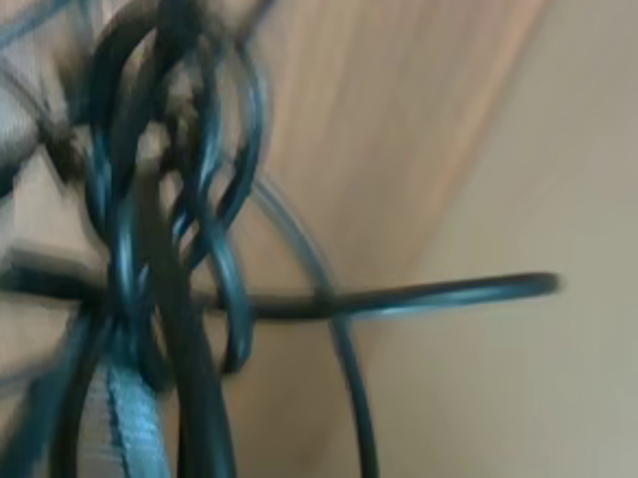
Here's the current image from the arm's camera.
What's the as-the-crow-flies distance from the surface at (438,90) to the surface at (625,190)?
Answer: 126 millimetres
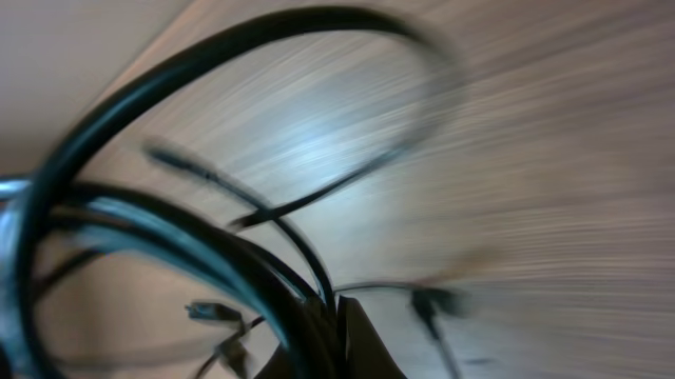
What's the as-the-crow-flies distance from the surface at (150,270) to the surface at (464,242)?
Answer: 560 millimetres
